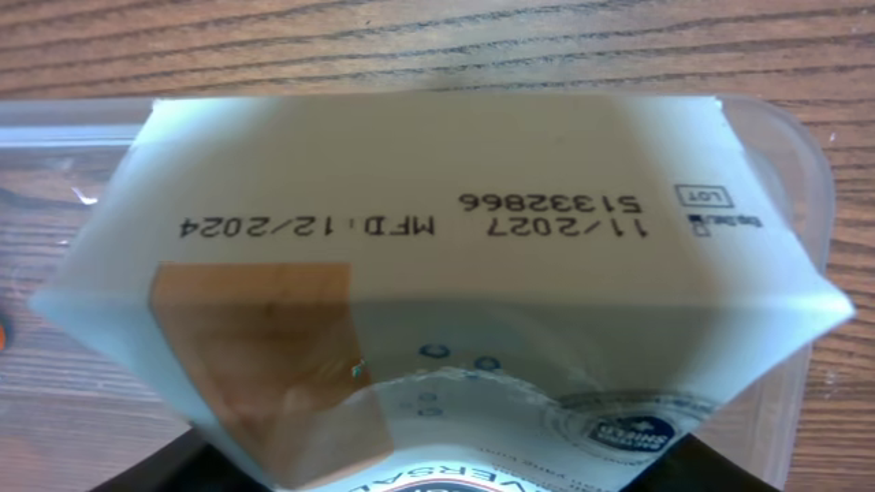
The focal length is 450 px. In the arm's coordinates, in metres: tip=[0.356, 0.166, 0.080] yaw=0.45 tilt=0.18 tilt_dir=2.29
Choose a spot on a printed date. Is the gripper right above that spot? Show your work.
Printed date: pixel (399, 226)
Going straight down, the gripper lands at: (444, 274)
Offset right in the image ≈ -0.002 m
Offset up in the image ≈ 0.047 m
Image right, in the arm's axes = (cos(yaw), sin(yaw)) = (cos(0.45), sin(0.45)) = (0.900, 0.435)
Image up, in the arm's axes = (-sin(yaw), cos(yaw)) = (-0.435, 0.900)
Move = offset right × image right + offset up × image up = -0.002 × (0.900, 0.435) + 0.047 × (-0.435, 0.900) = (-0.022, 0.041) m
New position = tip + move = (0.356, 0.166) + (-0.022, 0.041) = (0.334, 0.207) m
Distance to move = √((-0.022)² + 0.041²) = 0.047 m
Lined up (within 0.02 m)? 0.047 ≥ 0.02, so no
